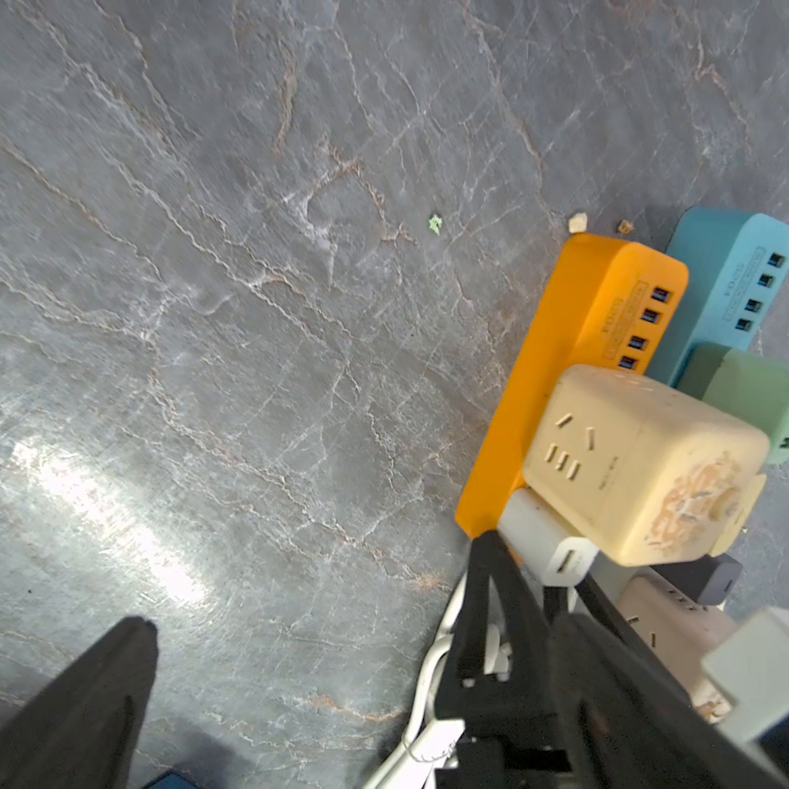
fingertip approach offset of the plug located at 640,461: 6.9 centimetres
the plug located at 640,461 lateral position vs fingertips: Right 10.7 centimetres
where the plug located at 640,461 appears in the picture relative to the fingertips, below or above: Above
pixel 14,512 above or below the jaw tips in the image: Above
